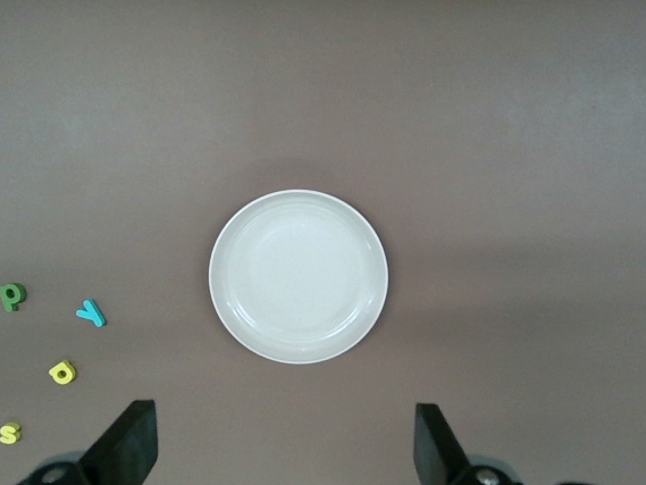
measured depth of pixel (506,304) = 515mm
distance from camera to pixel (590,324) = 518mm
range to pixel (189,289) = 513mm
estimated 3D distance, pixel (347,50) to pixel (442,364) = 374mm
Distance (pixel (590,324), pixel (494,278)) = 131mm
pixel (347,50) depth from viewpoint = 474mm
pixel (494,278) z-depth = 510mm
